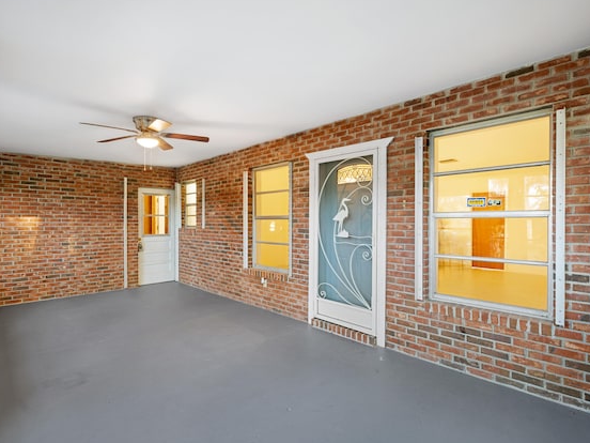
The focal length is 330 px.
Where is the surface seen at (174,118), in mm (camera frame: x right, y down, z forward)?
(-1487, -1276, 4115)

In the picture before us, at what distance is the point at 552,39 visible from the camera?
2.42 meters

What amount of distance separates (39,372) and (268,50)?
367 centimetres

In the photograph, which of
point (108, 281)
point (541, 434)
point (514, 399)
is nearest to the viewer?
point (541, 434)

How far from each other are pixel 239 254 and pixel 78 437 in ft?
12.9

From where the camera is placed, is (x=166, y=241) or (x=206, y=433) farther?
(x=166, y=241)

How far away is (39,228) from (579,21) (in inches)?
317

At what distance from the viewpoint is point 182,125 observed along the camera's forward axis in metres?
4.47

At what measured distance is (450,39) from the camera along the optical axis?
7.88ft

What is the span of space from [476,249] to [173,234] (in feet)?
21.1

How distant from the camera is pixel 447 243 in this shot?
393 centimetres

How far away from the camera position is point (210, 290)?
6881mm

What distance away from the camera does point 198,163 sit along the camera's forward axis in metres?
7.25

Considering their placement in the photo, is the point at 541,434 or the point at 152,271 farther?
the point at 152,271

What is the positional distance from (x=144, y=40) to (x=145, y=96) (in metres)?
1.13

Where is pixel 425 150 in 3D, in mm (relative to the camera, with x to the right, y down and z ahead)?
(1400, -760, 3555)

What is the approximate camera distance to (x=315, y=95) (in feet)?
11.5

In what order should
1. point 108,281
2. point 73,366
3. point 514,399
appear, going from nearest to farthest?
point 514,399
point 73,366
point 108,281

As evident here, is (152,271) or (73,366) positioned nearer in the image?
(73,366)

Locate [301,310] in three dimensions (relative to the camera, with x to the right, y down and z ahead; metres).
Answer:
(0.10, 1.32, 4.94)

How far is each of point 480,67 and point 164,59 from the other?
8.75 ft

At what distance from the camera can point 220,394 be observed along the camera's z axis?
286 centimetres

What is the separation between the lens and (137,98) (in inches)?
136
